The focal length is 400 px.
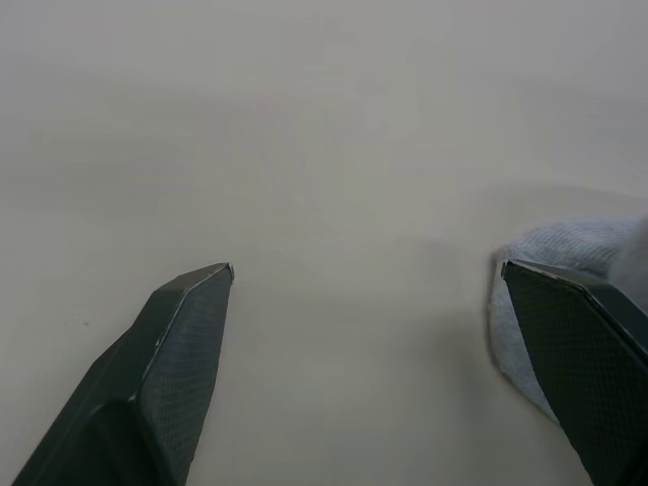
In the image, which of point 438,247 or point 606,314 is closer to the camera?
point 606,314

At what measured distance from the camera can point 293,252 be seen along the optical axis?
111 millimetres

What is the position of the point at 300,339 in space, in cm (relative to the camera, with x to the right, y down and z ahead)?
(-0.6, 2.4, 10.1)

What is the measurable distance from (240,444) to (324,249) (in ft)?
0.174

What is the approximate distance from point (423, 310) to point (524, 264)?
0.029 meters

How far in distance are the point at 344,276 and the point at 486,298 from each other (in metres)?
0.041

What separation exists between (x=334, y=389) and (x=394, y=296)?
0.098 feet

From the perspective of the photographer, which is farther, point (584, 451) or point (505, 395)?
point (505, 395)

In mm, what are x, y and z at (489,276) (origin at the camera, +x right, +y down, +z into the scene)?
(49, 10, 116)

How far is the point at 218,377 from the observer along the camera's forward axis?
93mm

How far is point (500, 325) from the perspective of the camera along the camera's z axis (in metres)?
0.109

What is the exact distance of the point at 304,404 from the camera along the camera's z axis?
0.094 metres

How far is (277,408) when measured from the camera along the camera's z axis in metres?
0.093

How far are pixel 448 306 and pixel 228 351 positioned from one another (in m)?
0.060

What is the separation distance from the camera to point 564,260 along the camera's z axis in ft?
0.383

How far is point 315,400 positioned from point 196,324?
37 millimetres

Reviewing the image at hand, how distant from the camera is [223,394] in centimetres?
9.1

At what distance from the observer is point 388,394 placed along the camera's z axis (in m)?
0.099

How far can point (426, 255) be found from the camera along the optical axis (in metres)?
0.116

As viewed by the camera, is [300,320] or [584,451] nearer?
[584,451]

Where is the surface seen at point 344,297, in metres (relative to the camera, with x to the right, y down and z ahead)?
(0.006, 0.014, 0.108)
